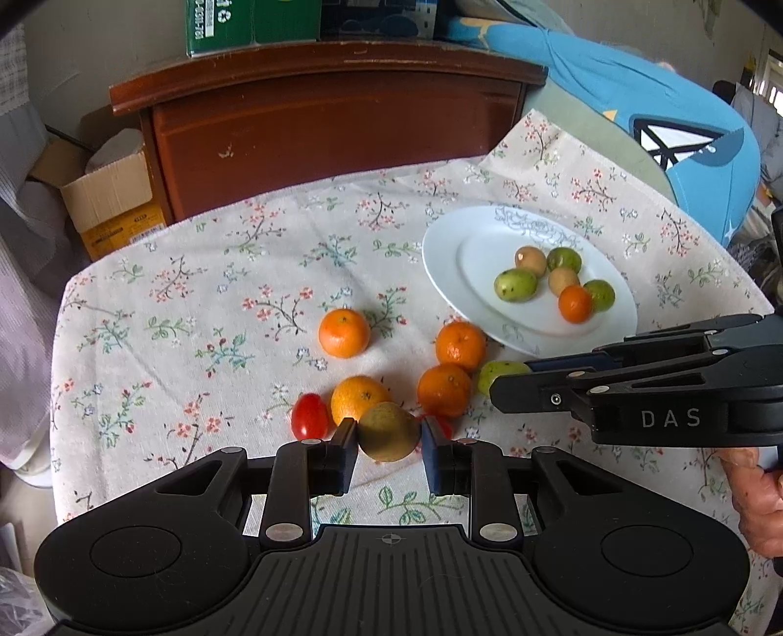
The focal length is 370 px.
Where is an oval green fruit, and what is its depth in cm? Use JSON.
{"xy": [515, 285], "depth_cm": 26.2}
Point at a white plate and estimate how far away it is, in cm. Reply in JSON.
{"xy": [469, 246], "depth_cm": 32.1}
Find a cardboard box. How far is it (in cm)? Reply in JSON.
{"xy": [110, 204], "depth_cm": 33.3}
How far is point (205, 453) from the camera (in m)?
0.184
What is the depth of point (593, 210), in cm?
38.0
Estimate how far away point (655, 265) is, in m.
0.328
